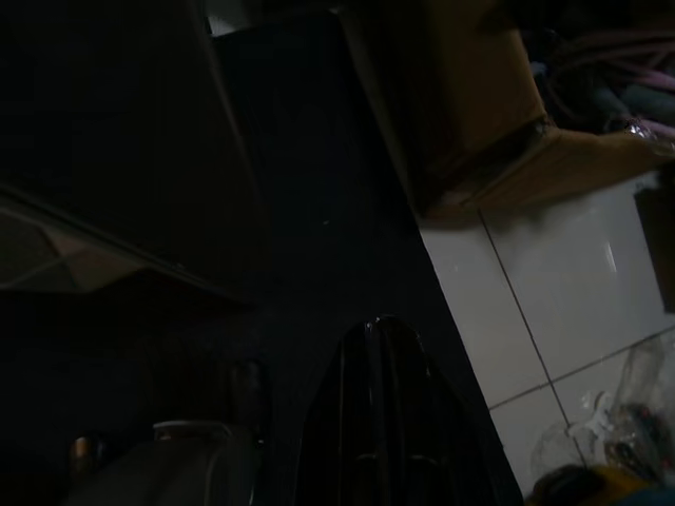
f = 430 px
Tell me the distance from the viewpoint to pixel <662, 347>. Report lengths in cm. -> 74.4
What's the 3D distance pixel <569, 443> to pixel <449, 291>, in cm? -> 30.7
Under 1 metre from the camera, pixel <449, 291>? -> yes
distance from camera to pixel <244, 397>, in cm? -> 59.9
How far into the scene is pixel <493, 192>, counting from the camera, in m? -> 0.600
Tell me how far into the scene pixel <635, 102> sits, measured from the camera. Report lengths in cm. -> 38.7
